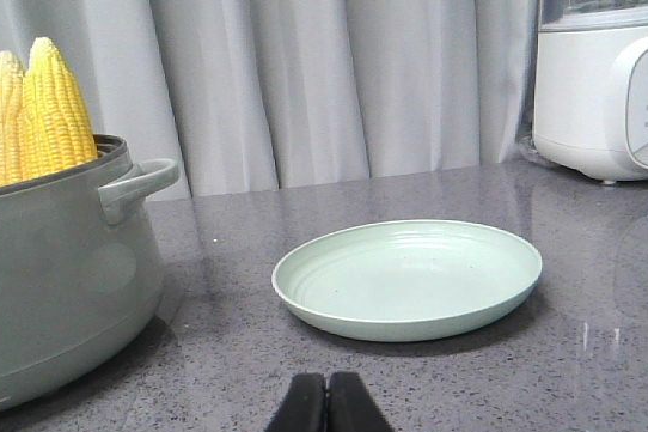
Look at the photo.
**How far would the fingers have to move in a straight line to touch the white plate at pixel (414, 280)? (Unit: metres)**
Approximately 0.356 metres.

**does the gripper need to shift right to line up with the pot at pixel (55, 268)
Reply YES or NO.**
NO.

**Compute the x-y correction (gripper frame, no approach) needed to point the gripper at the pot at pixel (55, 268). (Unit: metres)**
Left: 0.151 metres, down: 0.050 metres.

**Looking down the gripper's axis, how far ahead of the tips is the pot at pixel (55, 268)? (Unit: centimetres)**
Approximately 21.6 centimetres.

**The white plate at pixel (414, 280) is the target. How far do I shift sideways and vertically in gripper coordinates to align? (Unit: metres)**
Right: 0.073 metres, down: 0.106 metres.

